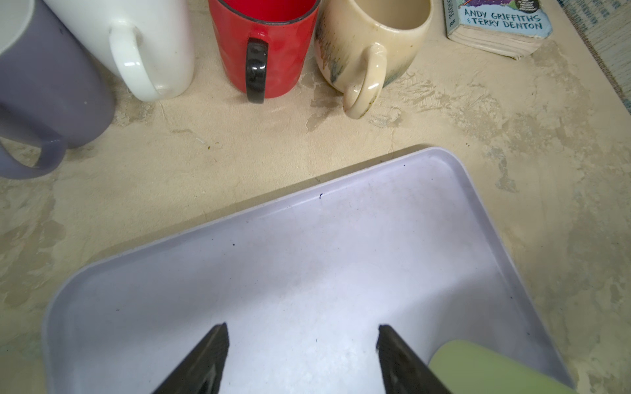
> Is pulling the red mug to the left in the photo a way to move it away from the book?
Yes.
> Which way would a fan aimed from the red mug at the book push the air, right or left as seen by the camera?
Right.
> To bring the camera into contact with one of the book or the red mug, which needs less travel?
The red mug.
